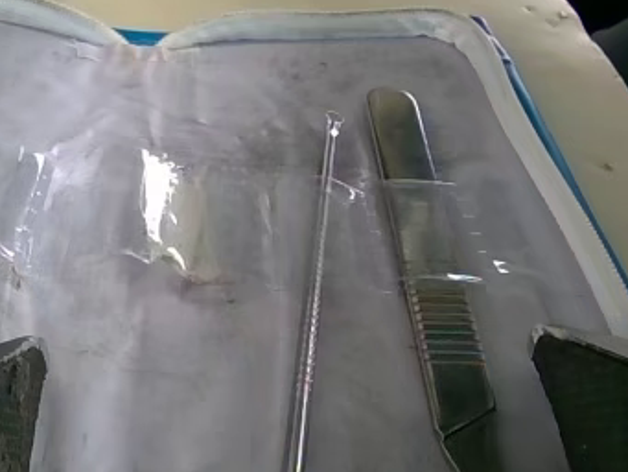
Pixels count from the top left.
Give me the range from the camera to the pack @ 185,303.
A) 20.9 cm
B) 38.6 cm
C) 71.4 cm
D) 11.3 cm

D

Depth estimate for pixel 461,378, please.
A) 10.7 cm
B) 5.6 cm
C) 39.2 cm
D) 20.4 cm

A

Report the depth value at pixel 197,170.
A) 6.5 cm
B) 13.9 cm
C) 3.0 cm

B

